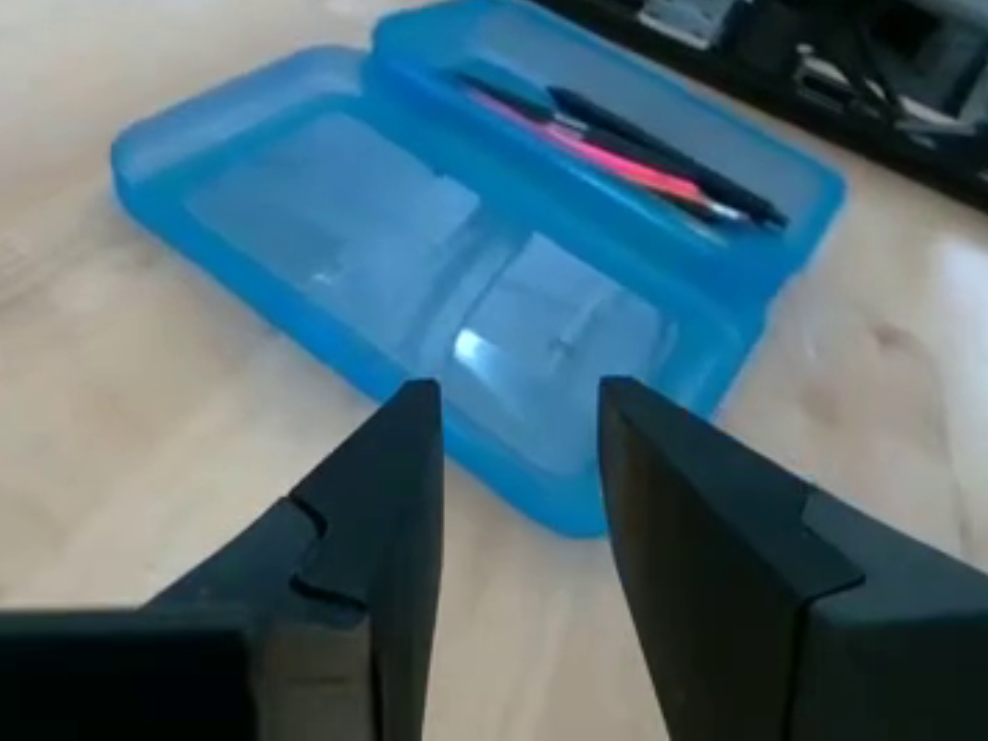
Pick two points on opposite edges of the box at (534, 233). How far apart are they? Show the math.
Real size ≈ 22.5 cm
Endpoints: (296, 56), (734, 383)
Size in the image = sqrt((734 - 296)^2 + (383 - 56)^2) = 547 px
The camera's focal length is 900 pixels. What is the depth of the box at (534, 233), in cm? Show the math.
Depth = focal length * real size / size in the image = 900 * 22.5 / 547 = 37.0 cm
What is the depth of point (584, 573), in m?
0.252
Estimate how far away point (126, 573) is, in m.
0.213
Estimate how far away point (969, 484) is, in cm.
33.8
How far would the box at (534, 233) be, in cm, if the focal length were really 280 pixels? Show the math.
Depth = focal length * real size / size in the image = 280 * 22.5 / 547 = 11.5 cm
